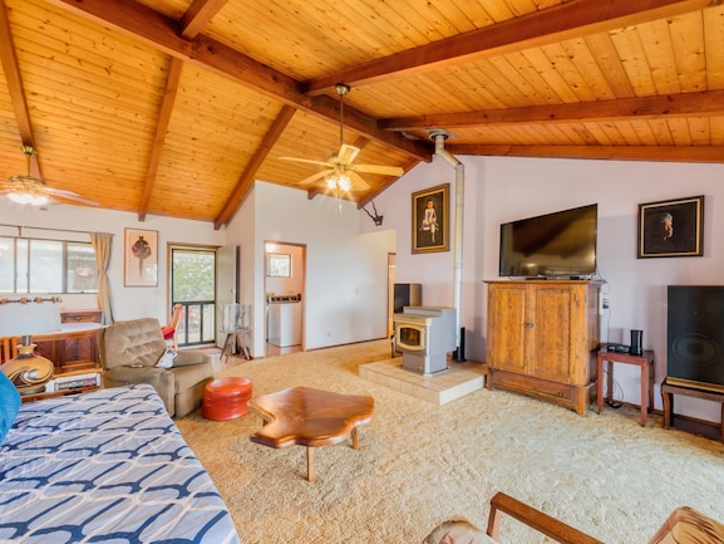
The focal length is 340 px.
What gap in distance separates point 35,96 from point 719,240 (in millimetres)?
6818

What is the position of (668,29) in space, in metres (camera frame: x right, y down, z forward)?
(1.70, -1.35, 1.84)

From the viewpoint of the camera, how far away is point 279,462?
7.99 ft

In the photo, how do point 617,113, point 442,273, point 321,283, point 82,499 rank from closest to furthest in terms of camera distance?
1. point 82,499
2. point 617,113
3. point 442,273
4. point 321,283

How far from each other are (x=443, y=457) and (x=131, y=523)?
6.74ft

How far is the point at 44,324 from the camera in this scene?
8.01ft

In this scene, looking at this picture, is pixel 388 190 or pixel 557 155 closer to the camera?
pixel 557 155

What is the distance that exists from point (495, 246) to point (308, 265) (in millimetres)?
3196

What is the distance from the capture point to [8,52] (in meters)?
3.02

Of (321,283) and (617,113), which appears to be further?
(321,283)

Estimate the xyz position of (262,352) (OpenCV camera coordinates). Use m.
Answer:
(-1.66, 1.35, 5.66)

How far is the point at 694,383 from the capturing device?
9.20 ft

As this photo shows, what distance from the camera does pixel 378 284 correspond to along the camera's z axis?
7359 mm

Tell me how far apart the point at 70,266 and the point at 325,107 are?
4789 mm

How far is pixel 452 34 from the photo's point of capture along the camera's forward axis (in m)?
2.40

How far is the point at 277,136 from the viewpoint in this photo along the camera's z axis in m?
4.54

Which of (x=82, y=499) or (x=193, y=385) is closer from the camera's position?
(x=82, y=499)

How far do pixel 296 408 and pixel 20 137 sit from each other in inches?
187

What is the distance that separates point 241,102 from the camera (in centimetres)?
408

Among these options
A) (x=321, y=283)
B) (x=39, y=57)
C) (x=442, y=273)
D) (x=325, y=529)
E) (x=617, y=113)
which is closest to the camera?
(x=325, y=529)

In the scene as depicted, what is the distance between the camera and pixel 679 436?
2.82 meters

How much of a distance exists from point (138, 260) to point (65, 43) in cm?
354

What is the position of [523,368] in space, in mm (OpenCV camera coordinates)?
(1787, 1066, 3679)
